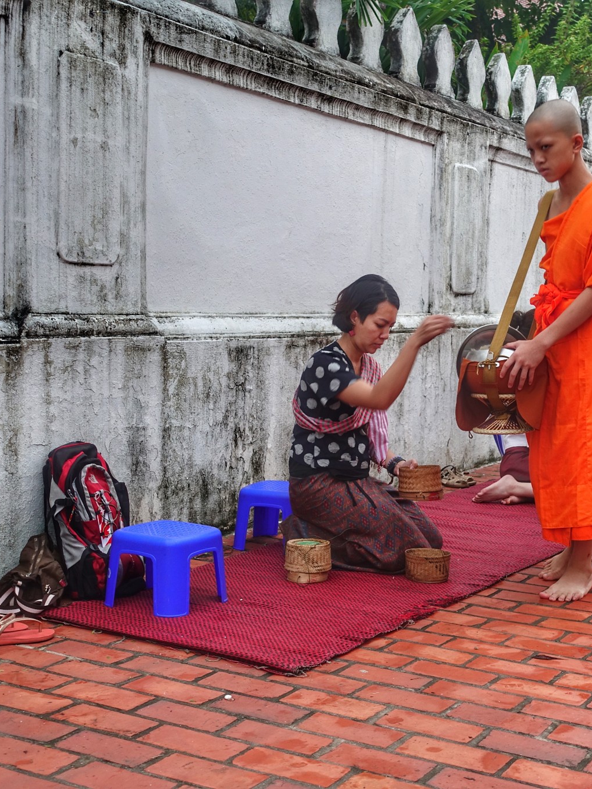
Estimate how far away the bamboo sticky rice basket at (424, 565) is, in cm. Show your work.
Endpoints: (405, 565), (449, 565)
Real size ≈ 18.9 cm
Apparent size = 449 - 405 = 44 px
Focal length ≈ 1070 px
Depth = focal length × real size / apparent size = 1070 × 18.9 / 44 = 459.6 cm
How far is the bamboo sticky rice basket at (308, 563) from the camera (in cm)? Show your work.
Endpoints: (284, 560), (331, 560)
Real size ≈ 19.7 cm
Apparent size = 331 - 284 = 47 px
Depth = focal length × real size / apparent size = 1070 × 19.7 / 47 = 448.5 cm
